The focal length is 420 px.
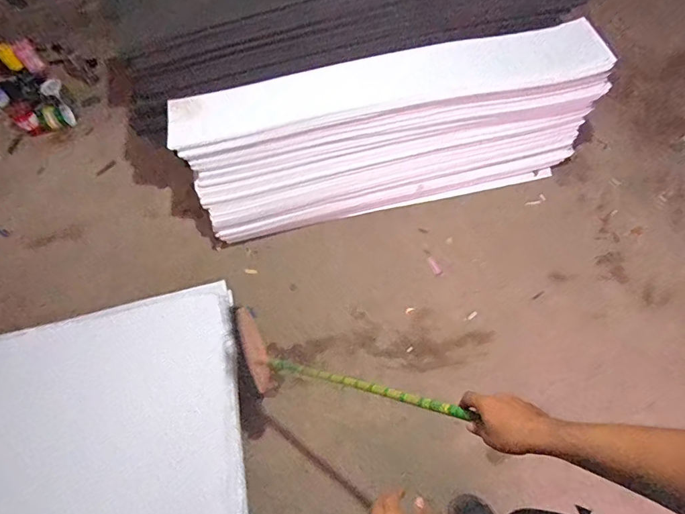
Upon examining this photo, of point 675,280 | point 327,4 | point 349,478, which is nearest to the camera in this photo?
point 349,478

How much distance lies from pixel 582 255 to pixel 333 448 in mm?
1120

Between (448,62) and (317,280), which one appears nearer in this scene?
(448,62)

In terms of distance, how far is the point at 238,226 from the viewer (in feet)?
5.41

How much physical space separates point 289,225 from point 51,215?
1134 mm

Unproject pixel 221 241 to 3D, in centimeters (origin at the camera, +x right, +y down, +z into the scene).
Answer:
(-49.9, -6.4, 175.3)

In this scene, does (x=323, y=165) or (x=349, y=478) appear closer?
(x=349, y=478)

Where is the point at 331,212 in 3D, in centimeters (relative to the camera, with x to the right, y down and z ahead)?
(-4.6, -18.3, 175.0)

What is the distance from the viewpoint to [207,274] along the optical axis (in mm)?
1668

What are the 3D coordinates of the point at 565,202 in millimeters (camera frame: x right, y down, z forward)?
(857, -207, 1615)

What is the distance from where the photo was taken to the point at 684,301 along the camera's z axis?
1.46 meters

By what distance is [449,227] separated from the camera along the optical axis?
165.7 cm

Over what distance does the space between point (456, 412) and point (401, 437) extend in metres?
0.75

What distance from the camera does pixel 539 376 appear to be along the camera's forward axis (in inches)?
57.36

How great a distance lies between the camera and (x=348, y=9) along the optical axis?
5.157ft

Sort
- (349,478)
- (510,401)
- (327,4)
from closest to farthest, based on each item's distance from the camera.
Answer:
(510,401) → (349,478) → (327,4)

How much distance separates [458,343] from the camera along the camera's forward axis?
149.0 cm

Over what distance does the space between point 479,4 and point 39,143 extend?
202.5cm

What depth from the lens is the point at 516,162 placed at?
1670 millimetres

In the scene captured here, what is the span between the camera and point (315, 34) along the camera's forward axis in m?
1.72

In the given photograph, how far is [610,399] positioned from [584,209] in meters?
0.69

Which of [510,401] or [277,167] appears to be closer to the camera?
[510,401]

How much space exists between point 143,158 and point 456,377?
1.67 metres
